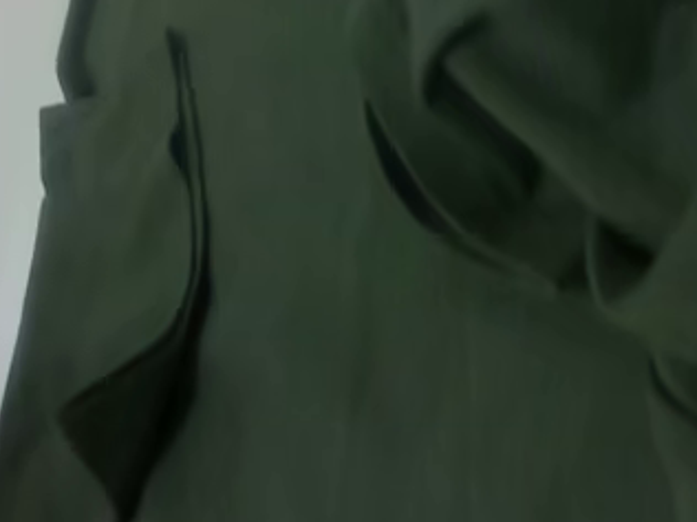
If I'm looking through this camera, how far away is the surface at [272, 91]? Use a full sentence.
The distance between the lens and the surface at [272, 91] is 430 millimetres.
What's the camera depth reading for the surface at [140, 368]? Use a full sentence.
The picture puts the surface at [140, 368] at a depth of 424 millimetres.
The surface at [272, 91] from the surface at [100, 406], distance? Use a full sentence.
As the crow flies, the surface at [272, 91] to the surface at [100, 406] is 113 millimetres.
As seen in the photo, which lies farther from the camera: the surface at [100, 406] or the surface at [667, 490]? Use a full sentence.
Comparing how far the surface at [100, 406] and the surface at [667, 490] are from the camera, the farther is the surface at [100, 406].
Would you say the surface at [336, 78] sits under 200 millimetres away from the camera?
No.
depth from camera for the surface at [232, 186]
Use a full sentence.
In camera coordinates, the surface at [232, 186] has a depth of 436 millimetres.
